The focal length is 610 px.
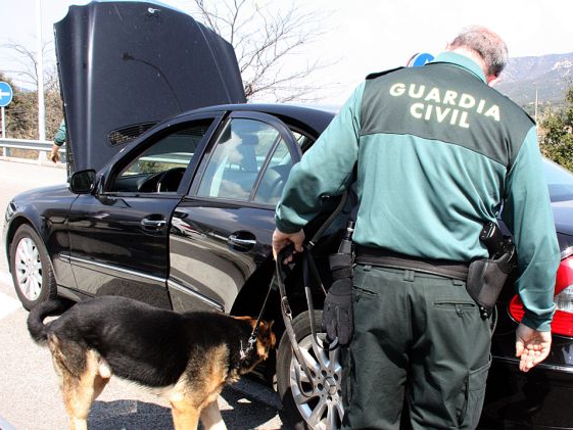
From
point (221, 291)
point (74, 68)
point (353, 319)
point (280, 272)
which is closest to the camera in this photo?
point (353, 319)

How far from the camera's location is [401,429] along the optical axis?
2.23 m

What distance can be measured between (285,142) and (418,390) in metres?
1.53

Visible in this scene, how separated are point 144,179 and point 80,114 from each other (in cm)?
103

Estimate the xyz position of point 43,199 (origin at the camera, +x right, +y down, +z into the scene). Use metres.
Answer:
(-1.83, -0.12, 4.75)

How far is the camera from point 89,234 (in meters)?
4.13

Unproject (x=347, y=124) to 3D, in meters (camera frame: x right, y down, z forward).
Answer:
(0.21, -0.31, 2.05)

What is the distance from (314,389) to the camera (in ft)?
9.30

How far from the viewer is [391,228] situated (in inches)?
77.3

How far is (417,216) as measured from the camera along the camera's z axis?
192 cm

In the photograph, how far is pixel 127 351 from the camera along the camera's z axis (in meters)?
2.86

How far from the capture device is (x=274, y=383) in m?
3.28

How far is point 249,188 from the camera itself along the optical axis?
3.27 meters

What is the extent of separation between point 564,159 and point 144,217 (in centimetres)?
1060

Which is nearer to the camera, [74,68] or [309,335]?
[309,335]

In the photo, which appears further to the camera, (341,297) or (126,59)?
(126,59)

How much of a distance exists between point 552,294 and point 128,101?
425 centimetres

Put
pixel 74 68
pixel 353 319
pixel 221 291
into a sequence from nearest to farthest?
pixel 353 319
pixel 221 291
pixel 74 68

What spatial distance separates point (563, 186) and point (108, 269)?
2.77 meters

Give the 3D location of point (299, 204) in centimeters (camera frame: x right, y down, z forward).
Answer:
(5, -4, 219)

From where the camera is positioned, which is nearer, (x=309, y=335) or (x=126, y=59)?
(x=309, y=335)

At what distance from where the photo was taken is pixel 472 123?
189 cm

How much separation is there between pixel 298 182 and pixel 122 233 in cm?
197
